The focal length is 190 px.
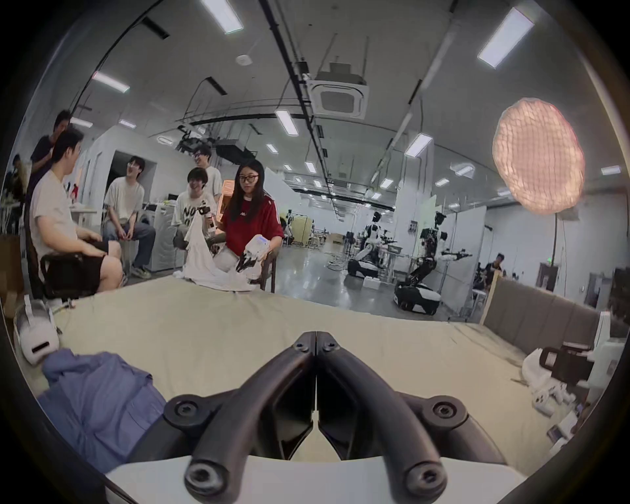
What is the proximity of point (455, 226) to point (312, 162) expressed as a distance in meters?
6.369

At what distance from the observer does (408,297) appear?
7.766 feet

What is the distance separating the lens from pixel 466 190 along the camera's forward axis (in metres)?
6.020

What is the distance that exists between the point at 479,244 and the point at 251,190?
2979 mm

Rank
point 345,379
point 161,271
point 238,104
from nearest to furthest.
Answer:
1. point 345,379
2. point 161,271
3. point 238,104

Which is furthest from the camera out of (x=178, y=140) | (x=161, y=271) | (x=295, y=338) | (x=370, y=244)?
(x=178, y=140)

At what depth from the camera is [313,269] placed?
13.848 ft

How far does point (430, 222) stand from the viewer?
11.344ft

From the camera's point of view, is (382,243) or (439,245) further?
(382,243)

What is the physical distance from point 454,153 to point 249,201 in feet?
25.500

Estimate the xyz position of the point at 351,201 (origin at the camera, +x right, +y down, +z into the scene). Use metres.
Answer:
(1.467, -2.103, 7.358)

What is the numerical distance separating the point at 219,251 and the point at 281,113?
3.880 meters

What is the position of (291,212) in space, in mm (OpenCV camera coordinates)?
(-989, -1657, 7531)

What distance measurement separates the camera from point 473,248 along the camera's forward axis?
2175mm

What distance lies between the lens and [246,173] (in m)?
1.131

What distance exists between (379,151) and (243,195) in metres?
6.911

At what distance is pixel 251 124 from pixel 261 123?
0.425 meters

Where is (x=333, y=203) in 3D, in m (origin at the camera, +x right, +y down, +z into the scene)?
(0.769, -2.063, 7.587)

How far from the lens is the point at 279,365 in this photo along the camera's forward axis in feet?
0.237

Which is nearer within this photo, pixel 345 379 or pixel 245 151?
pixel 345 379

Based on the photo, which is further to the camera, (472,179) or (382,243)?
(472,179)

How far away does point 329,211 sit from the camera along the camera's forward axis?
7.674m

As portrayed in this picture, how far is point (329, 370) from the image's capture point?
0.074 m
